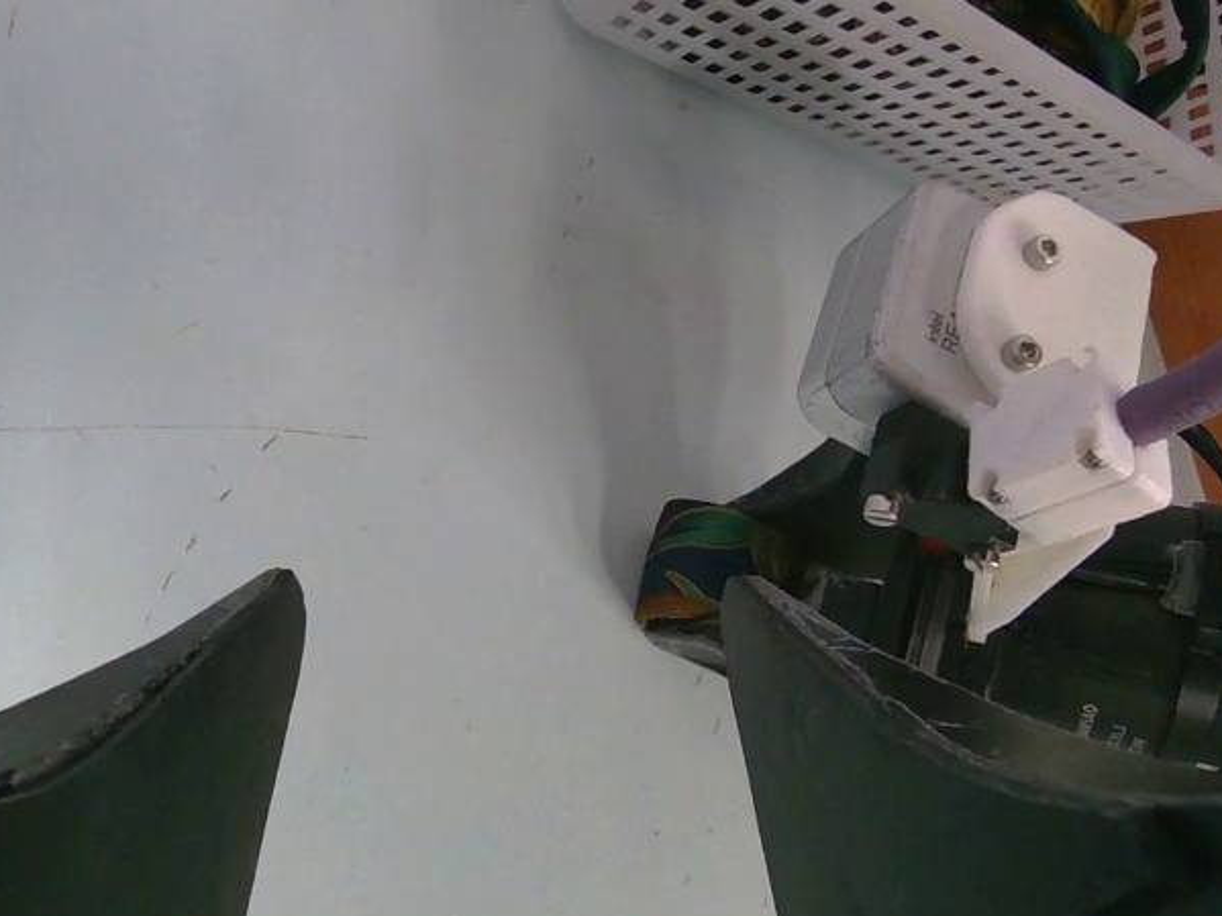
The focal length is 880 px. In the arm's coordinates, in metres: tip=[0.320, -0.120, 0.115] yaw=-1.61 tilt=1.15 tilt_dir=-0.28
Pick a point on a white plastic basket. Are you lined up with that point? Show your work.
White plastic basket: pixel (906, 76)
Spot straight below the gripper: (327, 628)
Error right in the picture ≈ 0.172 m
Error up in the picture ≈ 0.186 m
Picture right, in the arm's axes = (cos(yaw), sin(yaw)) = (cos(-1.61), sin(-1.61)) = (-0.039, -0.999)
Picture up, in the arm's axes = (-sin(yaw), cos(yaw)) = (0.999, -0.039)
Move = error right × picture right + error up × picture up = 0.172 × (-0.039, -0.999) + 0.186 × (0.999, -0.039) = (0.179, -0.179) m
Goal = tip + move = (0.320, -0.120) + (0.179, -0.179) = (0.499, -0.299) m
Distance to move = √(0.179² + (-0.179)²) = 0.253 m
Lined up (within 0.02 m)? 0.253 ≥ 0.02, so no
